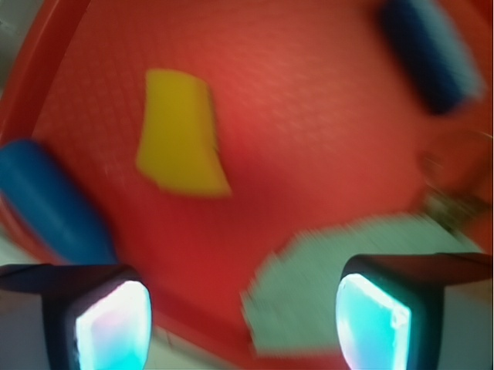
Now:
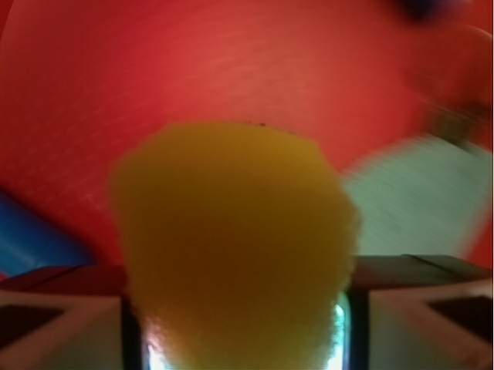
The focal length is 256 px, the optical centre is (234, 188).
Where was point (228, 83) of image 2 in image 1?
[241, 111]
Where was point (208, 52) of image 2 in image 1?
[232, 81]
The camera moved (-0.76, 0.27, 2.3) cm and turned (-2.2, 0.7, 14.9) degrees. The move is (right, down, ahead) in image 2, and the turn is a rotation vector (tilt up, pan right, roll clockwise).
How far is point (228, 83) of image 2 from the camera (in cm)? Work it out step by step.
Match in image 1: (241, 111)
Lens distortion: small
Without the rotation = (241, 111) rotated by (2.2, -0.7, -14.9) degrees = (216, 101)
Parallax in y = 101 − 83 = 18 px
Pixels from centre = 101 − 188 = -87 px
Depth = (focal length × move down − pixels from centre × move ahead) ÷ parallax = (256 × 0.27 − (-87) × 2.3) ÷ 18 = (69.12 − (-200.1)) ÷ 18 = 269.22 ÷ 18 = 15.0 cm
